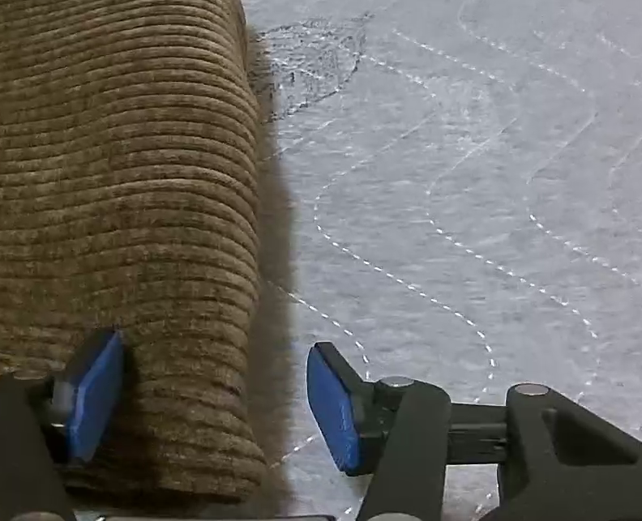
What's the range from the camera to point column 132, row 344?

0.152m

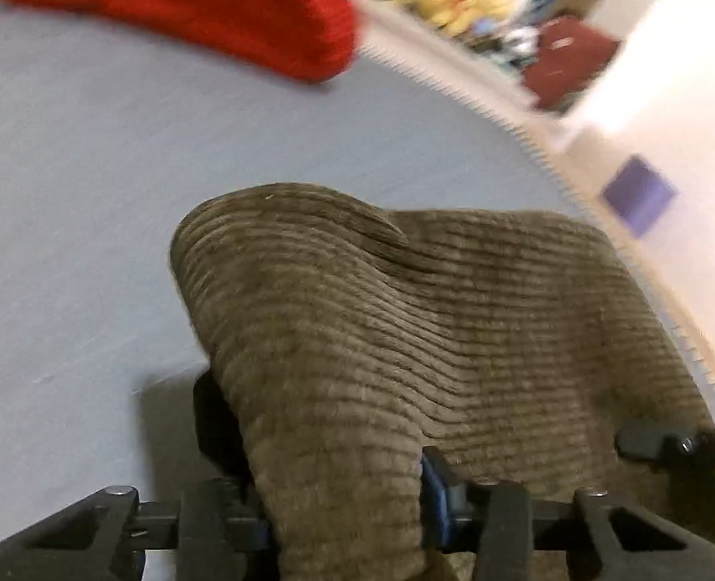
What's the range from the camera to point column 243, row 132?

0.496m

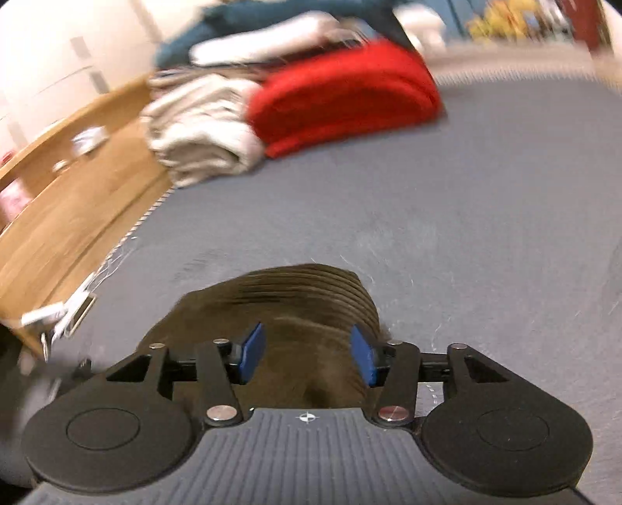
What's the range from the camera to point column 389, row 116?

0.734m

